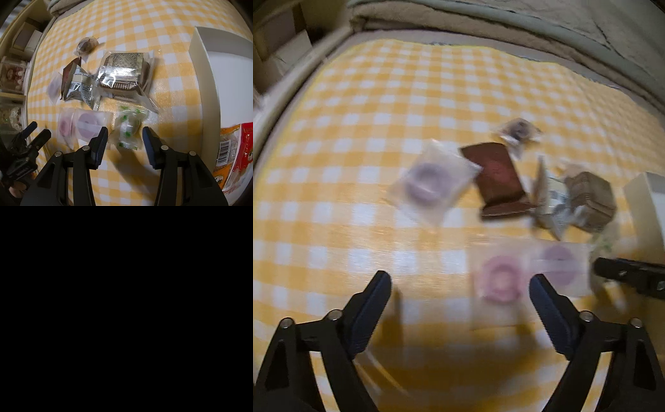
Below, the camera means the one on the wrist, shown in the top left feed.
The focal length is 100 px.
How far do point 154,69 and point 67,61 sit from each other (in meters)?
0.200

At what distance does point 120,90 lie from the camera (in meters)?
0.110

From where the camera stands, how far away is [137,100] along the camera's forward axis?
0.118m

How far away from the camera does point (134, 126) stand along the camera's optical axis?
0.122m

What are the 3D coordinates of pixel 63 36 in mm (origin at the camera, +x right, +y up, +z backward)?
(-207, 229, -222)

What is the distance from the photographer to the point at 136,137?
0.125 metres

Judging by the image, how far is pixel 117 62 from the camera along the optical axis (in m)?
0.115

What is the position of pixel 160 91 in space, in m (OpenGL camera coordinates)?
(0.048, 0.017, -0.119)

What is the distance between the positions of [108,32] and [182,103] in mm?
190

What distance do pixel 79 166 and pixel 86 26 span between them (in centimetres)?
30.0

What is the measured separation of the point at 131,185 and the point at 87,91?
0.553 feet

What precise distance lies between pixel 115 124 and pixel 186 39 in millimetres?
175

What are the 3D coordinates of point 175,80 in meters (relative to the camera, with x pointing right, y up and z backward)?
(0.067, 0.031, -0.112)

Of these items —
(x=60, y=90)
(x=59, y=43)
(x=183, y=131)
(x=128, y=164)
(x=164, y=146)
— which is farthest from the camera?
(x=59, y=43)

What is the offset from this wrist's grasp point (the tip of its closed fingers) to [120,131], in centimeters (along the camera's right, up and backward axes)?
(-0.5, 0.1, 0.3)

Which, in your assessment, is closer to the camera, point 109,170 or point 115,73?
point 115,73

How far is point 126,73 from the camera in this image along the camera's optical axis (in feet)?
0.355

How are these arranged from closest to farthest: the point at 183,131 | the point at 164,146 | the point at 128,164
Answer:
the point at 164,146
the point at 183,131
the point at 128,164

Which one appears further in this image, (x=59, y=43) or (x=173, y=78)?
(x=59, y=43)

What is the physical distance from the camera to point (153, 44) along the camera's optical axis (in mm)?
125

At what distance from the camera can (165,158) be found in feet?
0.202

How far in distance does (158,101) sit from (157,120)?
0.024 m

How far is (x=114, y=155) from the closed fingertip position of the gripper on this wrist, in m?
0.044

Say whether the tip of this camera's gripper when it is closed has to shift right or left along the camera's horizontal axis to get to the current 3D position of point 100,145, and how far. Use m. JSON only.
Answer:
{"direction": "left", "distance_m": 0.023}

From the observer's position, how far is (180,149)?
10.4 centimetres

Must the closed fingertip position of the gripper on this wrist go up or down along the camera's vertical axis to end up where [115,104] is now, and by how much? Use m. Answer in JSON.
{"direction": "up", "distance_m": 0.037}
